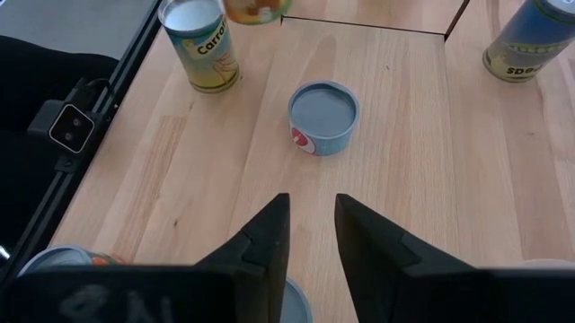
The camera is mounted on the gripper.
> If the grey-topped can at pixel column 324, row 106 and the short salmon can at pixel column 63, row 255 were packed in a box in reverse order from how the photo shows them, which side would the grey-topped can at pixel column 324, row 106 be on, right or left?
left
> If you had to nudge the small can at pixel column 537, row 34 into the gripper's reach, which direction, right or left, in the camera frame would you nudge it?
left
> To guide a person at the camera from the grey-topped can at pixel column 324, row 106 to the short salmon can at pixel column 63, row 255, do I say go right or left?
left
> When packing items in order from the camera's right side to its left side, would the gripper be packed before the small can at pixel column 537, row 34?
no
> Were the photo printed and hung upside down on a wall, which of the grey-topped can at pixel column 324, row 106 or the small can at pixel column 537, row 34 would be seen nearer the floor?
the small can
